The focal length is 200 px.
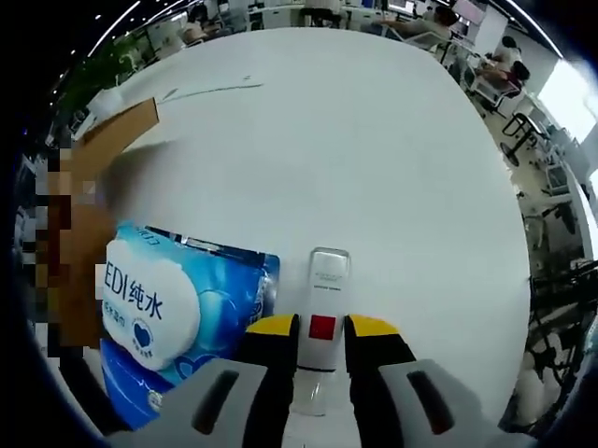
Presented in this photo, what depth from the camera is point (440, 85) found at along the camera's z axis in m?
0.300

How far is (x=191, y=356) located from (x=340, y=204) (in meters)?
0.161

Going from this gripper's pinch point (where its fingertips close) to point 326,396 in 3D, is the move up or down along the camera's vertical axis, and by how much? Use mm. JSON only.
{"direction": "down", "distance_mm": 77}

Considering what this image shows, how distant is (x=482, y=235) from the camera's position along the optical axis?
16.6cm

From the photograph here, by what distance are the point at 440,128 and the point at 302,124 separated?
0.688ft

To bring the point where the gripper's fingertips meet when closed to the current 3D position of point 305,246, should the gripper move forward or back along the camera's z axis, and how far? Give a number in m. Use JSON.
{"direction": "forward", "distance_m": 0.031}

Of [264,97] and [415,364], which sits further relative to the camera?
[264,97]

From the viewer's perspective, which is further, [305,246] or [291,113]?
[291,113]

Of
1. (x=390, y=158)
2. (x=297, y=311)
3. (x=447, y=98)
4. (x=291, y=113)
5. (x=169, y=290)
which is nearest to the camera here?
(x=169, y=290)

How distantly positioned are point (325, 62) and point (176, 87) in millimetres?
352

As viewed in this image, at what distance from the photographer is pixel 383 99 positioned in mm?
244

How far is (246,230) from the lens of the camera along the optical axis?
163 mm

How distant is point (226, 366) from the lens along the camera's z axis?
0.055 m

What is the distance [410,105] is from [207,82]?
0.386m

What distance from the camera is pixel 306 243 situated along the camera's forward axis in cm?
15.9

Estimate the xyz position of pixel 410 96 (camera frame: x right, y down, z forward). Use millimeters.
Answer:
(167, -228, 256)

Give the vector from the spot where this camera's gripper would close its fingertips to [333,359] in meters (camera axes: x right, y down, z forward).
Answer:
(0.000, 0.023, -0.029)

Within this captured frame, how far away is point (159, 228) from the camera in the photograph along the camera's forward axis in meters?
0.163

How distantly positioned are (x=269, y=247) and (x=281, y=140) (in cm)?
12.2

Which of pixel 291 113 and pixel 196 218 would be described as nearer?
pixel 196 218

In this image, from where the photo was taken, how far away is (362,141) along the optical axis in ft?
0.671

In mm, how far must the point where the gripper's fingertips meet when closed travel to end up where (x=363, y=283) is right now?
36

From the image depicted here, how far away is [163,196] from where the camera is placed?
0.580ft

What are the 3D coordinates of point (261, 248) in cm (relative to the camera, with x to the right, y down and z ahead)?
(-4.4, 1.7, 15.8)

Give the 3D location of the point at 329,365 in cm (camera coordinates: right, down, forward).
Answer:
(0.9, 8.2, 9.7)

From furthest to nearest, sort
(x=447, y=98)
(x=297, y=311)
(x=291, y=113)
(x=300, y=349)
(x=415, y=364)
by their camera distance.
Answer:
(x=447, y=98) → (x=291, y=113) → (x=297, y=311) → (x=300, y=349) → (x=415, y=364)

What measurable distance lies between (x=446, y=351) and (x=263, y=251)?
0.624ft
